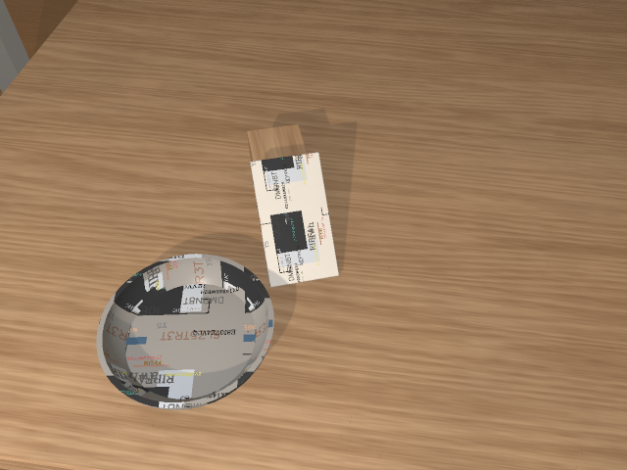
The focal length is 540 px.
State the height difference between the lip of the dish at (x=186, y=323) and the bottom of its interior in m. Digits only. 0.02
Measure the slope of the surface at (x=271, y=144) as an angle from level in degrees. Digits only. 0
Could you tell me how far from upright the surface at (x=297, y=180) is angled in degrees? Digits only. 53
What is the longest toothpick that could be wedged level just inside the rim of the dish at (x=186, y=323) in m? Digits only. 0.12
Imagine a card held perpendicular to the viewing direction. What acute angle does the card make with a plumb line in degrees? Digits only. 51
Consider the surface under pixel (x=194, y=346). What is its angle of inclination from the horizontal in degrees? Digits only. 0
